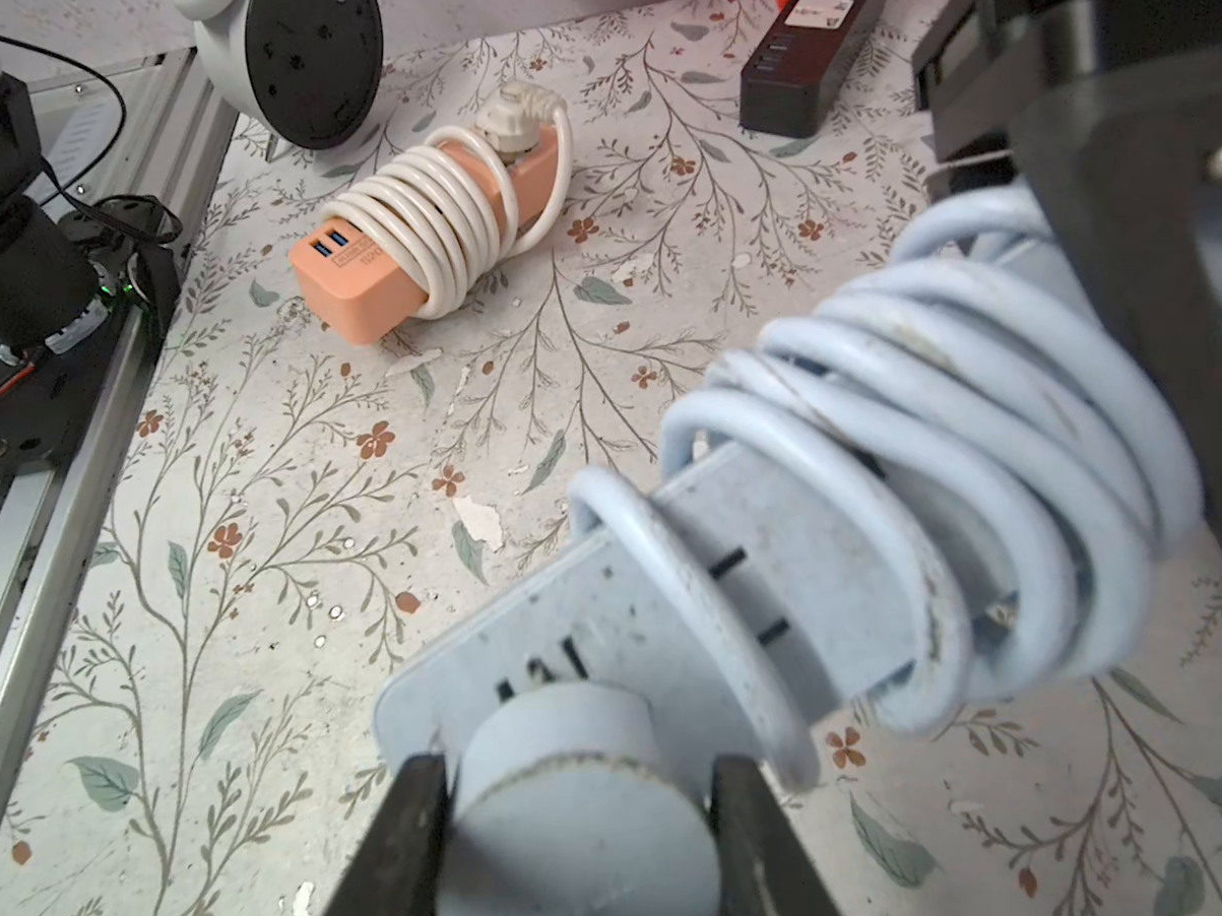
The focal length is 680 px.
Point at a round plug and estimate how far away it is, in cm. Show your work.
Location: (574, 850)
Edge pixels: (449, 829), (718, 865)
Apparent size = √((718 − 449)² + (865 − 829)²) = 271 px
Physical size ≈ 3.2 cm
Depth = focal length × physical size / apparent size = 680 × 3.2 / 271 = 8.0 cm
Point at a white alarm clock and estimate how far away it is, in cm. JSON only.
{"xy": [278, 17], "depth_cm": 40.5}
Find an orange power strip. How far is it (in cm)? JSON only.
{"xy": [354, 289], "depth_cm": 31.6}
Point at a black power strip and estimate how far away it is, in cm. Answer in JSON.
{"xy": [812, 44], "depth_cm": 41.6}
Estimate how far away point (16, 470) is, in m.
0.345
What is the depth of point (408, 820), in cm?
7.9
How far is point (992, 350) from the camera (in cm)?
10.7
